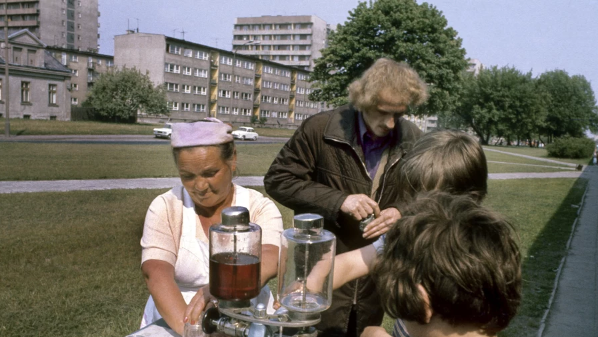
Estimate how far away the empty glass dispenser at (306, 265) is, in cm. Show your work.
Opposite edges: (310, 213), (302, 318)
Physical span ≈ 23.2 cm
Span in the image = √((310 - 302)² + (318 - 213)²) = 105 px
Focal length ≈ 540 px
Depth = focal length · physical span / span in the image = 540 · 23.2 / 105 = 119.3 cm
